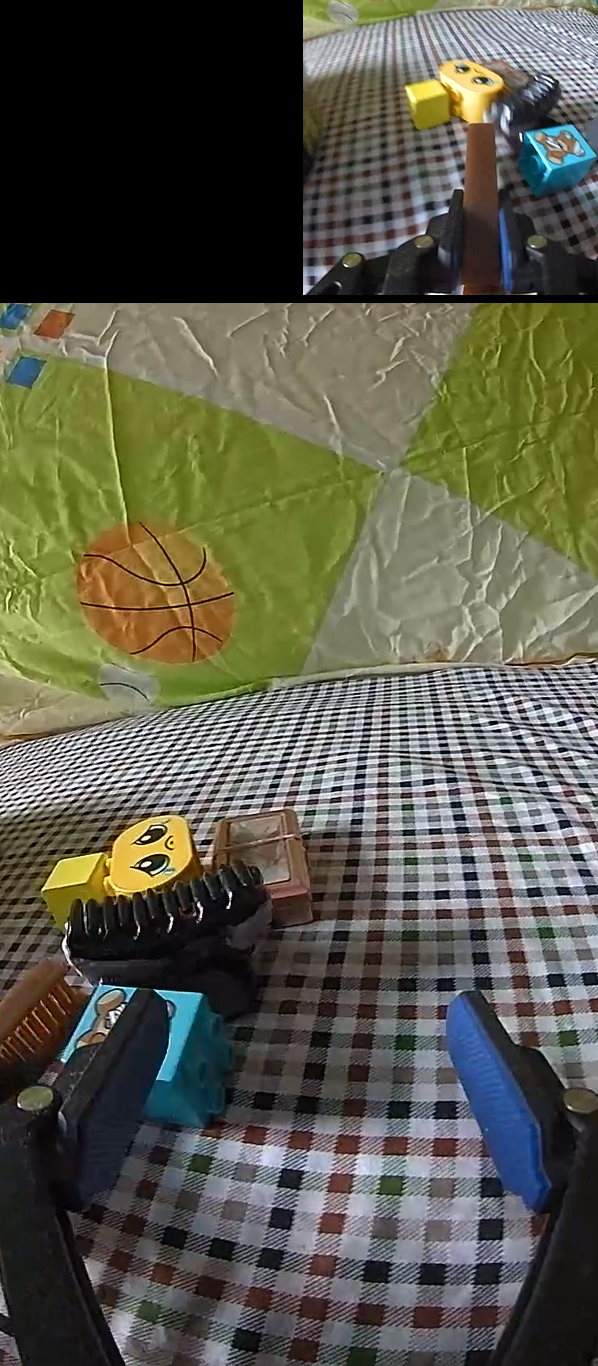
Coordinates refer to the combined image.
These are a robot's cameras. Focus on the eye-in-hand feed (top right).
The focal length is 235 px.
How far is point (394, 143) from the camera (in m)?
0.175
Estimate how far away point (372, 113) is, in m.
0.200
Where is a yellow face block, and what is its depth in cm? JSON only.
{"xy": [457, 94], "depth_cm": 18.3}
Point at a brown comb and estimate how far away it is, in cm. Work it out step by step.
Location: (480, 213)
Edges: (464, 215), (498, 214)
Apparent size = sqrt((498 - 464)**2 + (215 - 214)**2) = 34 px
Physical size ~ 1.6 cm
Depth = focal length * physical size / apparent size = 235 * 1.6 / 34 = 11.1 cm
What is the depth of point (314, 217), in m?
0.122
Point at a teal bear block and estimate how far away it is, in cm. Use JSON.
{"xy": [557, 159], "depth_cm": 13.2}
